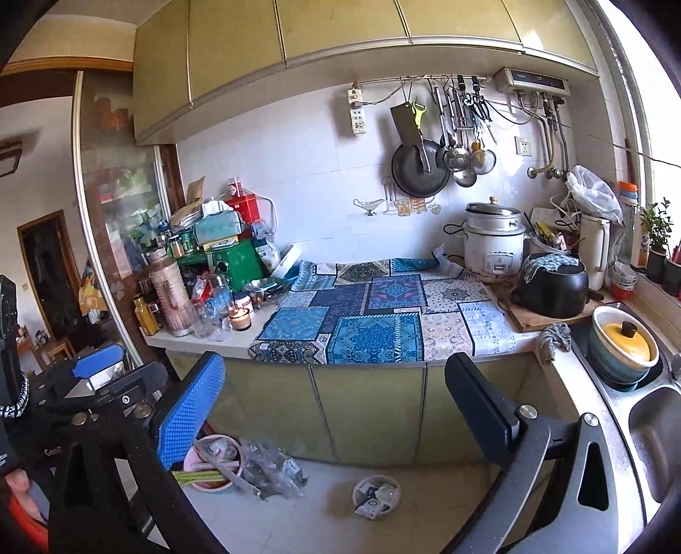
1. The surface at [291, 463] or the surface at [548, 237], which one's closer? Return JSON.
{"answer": "surface at [548, 237]"}
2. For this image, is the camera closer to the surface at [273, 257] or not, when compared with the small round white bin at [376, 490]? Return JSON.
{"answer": false}
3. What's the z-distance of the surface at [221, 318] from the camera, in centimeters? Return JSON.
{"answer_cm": 89.2}
